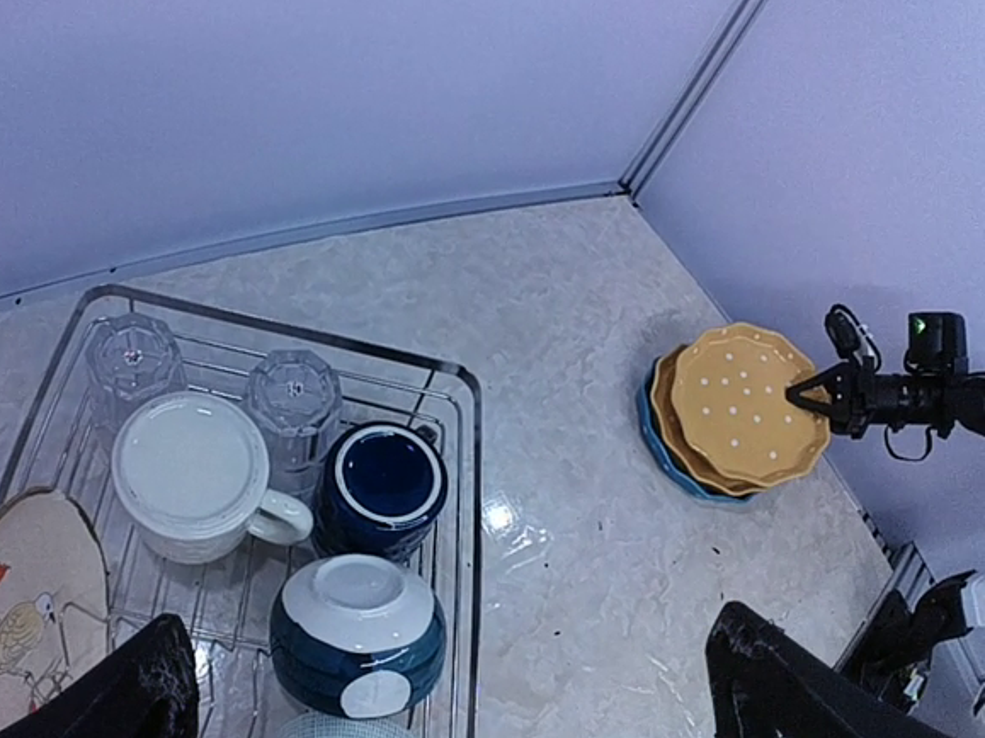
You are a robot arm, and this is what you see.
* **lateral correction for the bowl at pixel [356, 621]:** Left
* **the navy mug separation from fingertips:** 28.4 cm
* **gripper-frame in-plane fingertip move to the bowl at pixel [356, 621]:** Left 4.8 cm, down 18.3 cm
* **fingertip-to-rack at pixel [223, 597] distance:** 37.1 cm
